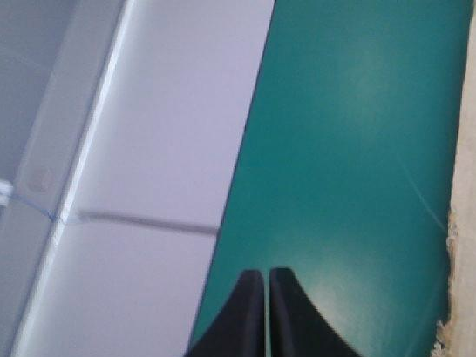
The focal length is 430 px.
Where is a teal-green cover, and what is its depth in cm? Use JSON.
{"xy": [338, 199], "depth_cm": 32.7}
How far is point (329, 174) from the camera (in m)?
0.336
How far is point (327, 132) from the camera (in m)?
0.348
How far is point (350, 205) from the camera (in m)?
0.321
